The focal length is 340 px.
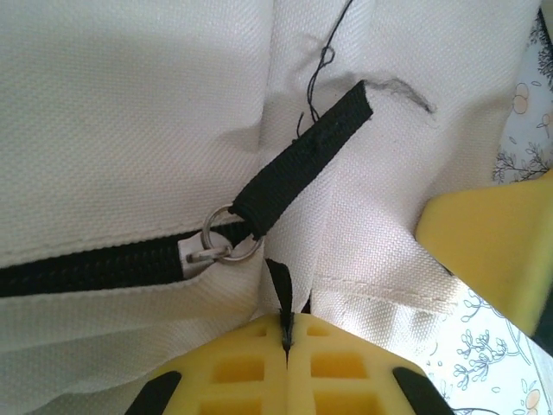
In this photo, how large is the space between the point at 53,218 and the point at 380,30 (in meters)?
0.12

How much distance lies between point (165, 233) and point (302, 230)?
4.2cm

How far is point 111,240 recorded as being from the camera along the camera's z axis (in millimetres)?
72

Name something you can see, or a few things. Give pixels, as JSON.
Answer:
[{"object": "dark zipper", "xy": [86, 265]}]

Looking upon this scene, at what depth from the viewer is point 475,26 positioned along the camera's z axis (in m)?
0.13

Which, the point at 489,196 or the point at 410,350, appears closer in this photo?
the point at 489,196

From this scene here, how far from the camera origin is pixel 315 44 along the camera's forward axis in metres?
0.10

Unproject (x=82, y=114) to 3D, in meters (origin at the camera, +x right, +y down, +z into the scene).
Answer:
(-0.041, -0.020, 0.070)

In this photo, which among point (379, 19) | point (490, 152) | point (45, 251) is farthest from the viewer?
point (490, 152)

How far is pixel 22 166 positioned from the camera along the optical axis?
0.07 metres

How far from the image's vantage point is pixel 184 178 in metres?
0.08

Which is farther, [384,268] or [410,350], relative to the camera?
[410,350]

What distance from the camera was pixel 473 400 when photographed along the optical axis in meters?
0.17

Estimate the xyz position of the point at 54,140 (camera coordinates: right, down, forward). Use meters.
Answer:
(-0.046, -0.014, 0.068)

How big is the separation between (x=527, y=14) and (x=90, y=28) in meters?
0.16

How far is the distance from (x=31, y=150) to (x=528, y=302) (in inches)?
4.10

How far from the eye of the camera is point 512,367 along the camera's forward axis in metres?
0.18

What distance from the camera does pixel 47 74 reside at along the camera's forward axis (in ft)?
0.22
